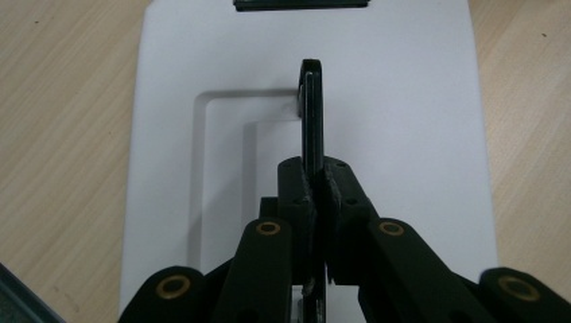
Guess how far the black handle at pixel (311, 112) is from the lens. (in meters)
0.103m
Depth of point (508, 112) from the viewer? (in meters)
0.166m
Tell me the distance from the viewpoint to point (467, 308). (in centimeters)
4.9cm
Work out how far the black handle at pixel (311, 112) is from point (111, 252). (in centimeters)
14.4cm
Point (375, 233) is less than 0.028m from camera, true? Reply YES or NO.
NO
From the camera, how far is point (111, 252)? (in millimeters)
167mm
